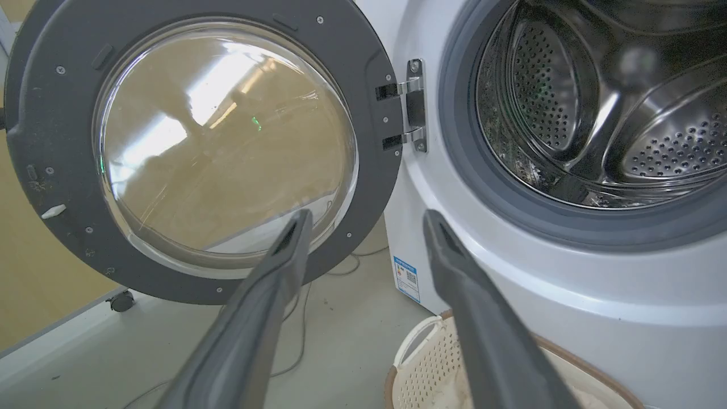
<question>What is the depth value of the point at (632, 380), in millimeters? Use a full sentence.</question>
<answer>In this image, the depth of the point at (632, 380) is roughly 340 mm.</answer>
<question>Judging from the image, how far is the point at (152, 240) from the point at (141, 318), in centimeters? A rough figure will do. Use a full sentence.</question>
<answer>The Euclidean distance from the point at (152, 240) to the point at (141, 318) measures 70 cm.</answer>
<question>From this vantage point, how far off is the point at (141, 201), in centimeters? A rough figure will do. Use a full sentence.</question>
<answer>Looking through the camera, the point at (141, 201) is about 33 cm away.</answer>
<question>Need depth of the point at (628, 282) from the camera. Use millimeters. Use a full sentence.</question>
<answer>In this image, the depth of the point at (628, 282) is roughly 316 mm.</answer>
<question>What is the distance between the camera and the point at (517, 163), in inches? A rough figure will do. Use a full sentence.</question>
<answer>The z-distance from the camera to the point at (517, 163) is 26 in.</answer>
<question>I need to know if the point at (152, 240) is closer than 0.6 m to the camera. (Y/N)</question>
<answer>Y</answer>
